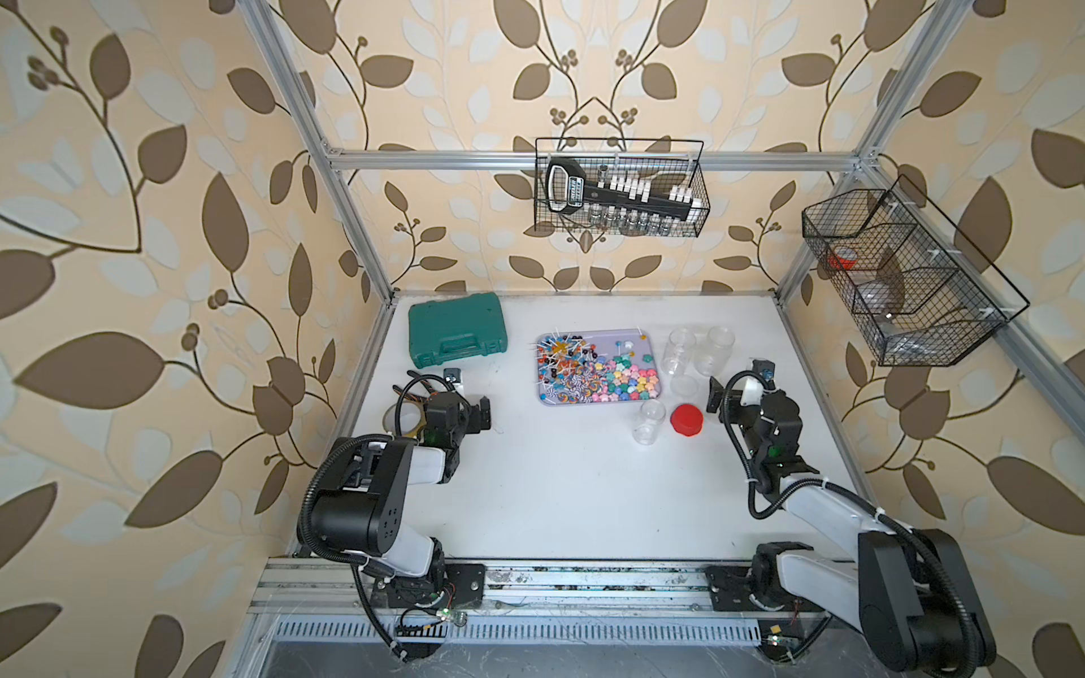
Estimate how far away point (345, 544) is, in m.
0.451
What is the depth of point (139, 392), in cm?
54.6
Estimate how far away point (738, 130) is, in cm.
89.6
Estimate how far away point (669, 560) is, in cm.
78.7
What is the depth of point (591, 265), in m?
1.190
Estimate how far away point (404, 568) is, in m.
0.589
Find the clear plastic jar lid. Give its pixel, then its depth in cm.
(682, 386), 102.8 cm
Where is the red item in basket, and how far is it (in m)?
(846, 264), 0.830 m
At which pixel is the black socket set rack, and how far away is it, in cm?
(567, 188), 87.3 cm
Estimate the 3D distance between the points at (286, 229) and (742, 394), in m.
0.947
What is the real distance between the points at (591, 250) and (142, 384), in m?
0.928
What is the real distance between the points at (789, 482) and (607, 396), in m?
0.446
